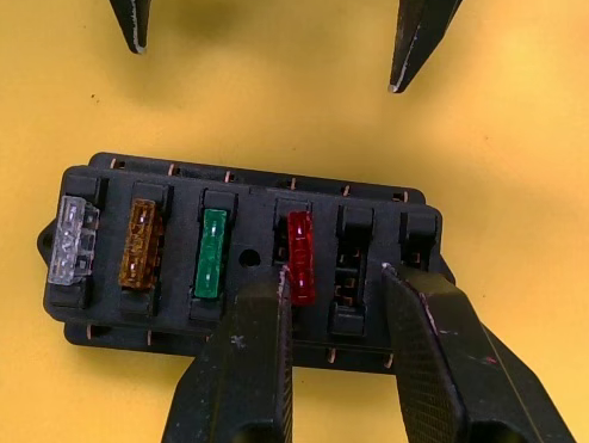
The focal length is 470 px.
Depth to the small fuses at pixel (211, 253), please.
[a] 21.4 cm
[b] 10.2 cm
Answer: b
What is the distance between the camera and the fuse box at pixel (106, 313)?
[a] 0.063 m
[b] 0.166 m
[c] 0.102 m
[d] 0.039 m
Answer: c
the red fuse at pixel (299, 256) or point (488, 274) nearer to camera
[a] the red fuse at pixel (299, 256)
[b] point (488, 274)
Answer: a
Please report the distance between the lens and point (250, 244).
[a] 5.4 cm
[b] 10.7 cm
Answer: b
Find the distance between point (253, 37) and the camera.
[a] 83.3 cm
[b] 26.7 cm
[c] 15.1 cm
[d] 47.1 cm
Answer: c
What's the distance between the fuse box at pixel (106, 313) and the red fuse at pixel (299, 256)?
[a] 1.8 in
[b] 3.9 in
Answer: a
